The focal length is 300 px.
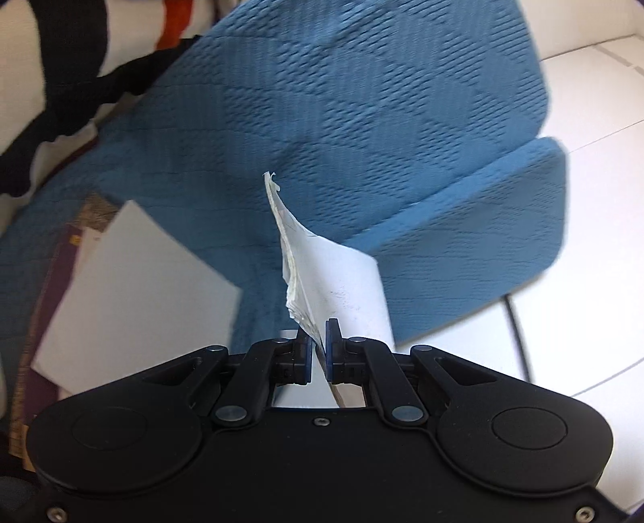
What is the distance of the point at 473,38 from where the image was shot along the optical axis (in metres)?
0.262

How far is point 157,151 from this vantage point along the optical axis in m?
0.332

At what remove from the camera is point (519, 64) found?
0.275 metres

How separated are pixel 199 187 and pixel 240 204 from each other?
0.067 metres

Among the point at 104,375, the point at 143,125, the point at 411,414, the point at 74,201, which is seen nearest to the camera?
the point at 411,414

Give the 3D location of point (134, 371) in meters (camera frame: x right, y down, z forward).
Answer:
(-0.149, 0.093, 0.192)

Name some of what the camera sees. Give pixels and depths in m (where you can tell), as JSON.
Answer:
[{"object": "large white sheet", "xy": [133, 290], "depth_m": 0.224}, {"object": "black cable", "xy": [519, 338]}, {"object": "dark purple book", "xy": [44, 306]}, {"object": "blue sofa", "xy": [342, 113], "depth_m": 0.336}, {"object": "thin white booklet", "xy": [334, 278], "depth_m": 0.182}]

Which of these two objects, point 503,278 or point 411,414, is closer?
point 411,414

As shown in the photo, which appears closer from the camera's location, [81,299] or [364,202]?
[81,299]

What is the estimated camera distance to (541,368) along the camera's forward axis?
1.696 feet

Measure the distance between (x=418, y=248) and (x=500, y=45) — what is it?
331mm

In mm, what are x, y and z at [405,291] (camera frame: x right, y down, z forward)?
(156, 68, 536)

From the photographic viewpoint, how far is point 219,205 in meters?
0.409

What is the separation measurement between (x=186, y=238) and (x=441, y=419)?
0.357 meters

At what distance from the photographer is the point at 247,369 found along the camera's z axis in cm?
8.1

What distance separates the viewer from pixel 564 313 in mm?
532

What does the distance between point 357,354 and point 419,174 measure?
34.7 cm

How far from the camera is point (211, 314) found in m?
0.296
